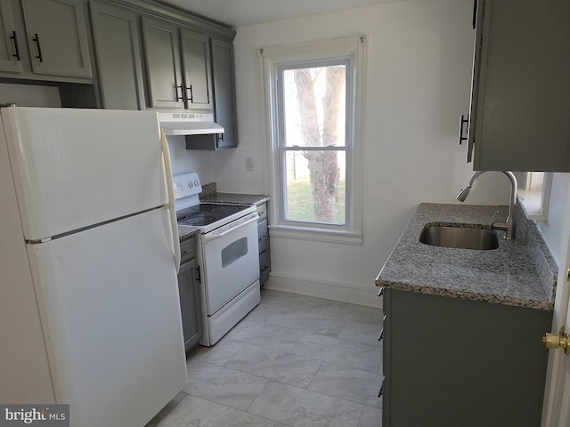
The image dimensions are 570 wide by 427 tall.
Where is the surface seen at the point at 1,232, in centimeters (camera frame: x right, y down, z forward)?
(-105, 7, 140)

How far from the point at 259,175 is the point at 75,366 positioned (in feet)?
7.35

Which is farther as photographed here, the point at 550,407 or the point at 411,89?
the point at 411,89

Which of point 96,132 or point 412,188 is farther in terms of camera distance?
point 412,188

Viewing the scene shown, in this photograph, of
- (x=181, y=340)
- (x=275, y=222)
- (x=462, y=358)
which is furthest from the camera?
(x=275, y=222)

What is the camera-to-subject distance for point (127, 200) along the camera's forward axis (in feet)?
5.55

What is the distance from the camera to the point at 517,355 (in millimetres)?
1394

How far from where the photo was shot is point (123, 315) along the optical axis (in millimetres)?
1713

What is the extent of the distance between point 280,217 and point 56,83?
200 centimetres

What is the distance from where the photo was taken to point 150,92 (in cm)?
248

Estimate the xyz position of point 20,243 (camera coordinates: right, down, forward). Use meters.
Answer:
(-0.96, 0.11, 1.38)

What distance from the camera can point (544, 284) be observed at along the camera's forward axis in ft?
4.59

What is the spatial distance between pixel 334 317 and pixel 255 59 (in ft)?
7.39

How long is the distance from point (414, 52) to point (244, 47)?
1.40 m

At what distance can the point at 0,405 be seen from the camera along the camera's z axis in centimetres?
162

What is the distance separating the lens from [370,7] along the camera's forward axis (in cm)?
275

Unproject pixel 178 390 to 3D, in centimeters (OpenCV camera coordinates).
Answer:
(-59, 98, 210)

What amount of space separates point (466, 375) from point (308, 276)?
6.68 feet

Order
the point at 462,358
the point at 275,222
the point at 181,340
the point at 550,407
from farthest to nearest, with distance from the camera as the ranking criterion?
1. the point at 275,222
2. the point at 181,340
3. the point at 462,358
4. the point at 550,407

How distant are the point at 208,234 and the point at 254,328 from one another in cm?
88

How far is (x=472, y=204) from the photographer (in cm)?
278

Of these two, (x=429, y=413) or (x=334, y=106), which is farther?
(x=334, y=106)

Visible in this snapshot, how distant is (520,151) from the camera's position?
1295mm
